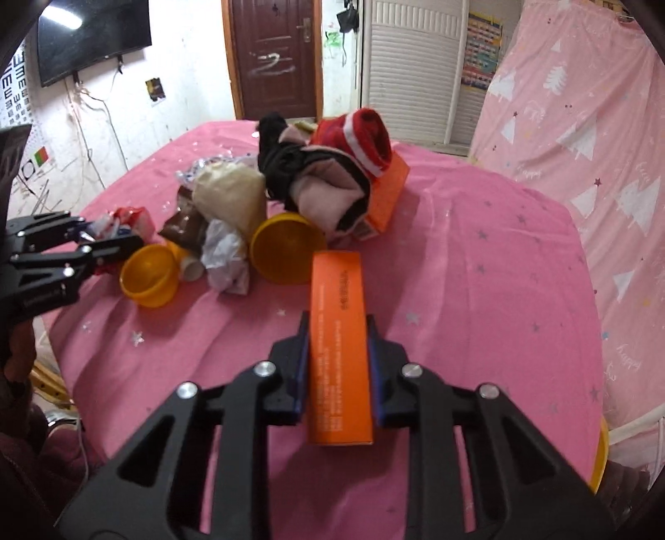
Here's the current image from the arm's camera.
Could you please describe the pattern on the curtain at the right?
The curtain has white tree and triangle shapes printed on it.

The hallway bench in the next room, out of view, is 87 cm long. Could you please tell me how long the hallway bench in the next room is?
87 cm

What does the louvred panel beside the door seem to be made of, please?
Painted wood or metal slats

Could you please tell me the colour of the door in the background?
Dark reddish brown

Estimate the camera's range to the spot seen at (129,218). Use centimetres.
14.5

